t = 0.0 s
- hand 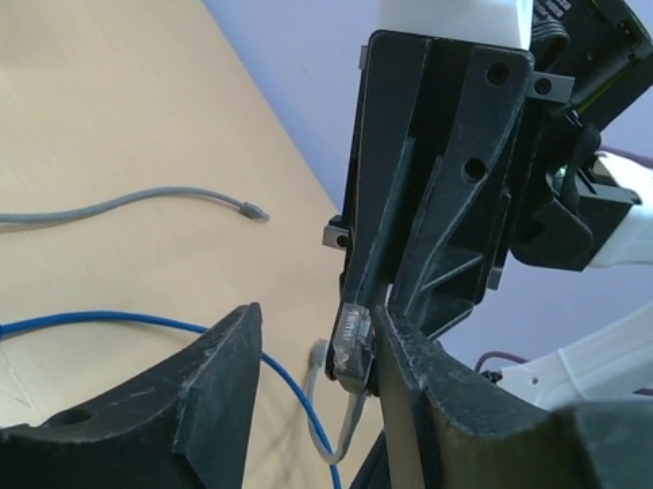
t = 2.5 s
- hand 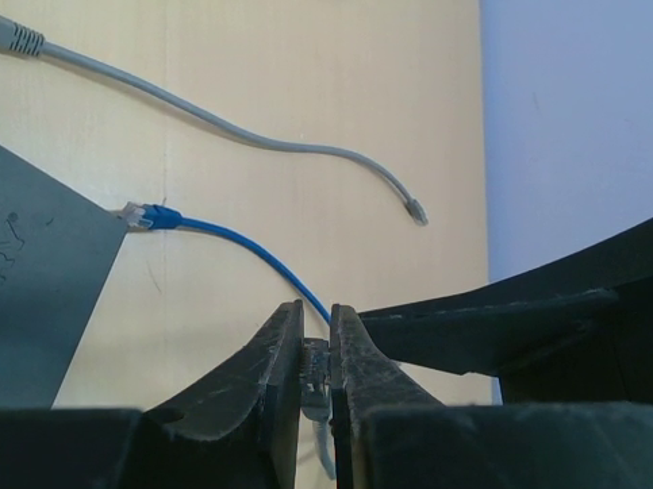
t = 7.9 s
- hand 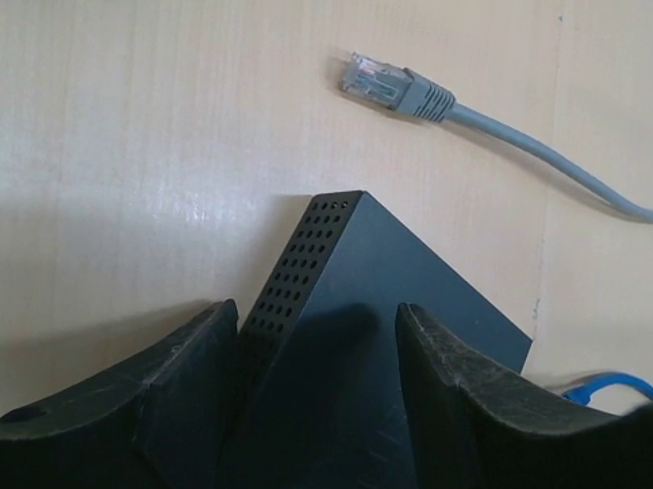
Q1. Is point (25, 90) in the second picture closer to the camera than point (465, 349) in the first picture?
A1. yes

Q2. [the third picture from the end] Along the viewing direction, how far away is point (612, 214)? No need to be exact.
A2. 30 cm

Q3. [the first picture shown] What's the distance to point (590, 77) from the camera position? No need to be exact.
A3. 25 cm

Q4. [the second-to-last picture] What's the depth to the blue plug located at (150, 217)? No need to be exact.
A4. 30 cm

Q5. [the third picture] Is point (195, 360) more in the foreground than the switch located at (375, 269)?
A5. yes

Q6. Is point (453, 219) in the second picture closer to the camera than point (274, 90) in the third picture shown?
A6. no

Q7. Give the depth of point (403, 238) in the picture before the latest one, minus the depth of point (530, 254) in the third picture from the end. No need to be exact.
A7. 29 cm

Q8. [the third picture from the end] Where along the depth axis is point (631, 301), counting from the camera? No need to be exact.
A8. 74 cm

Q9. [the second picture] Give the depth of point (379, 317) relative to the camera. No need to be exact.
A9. 17 cm

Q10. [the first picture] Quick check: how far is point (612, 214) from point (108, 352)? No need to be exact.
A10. 33 cm

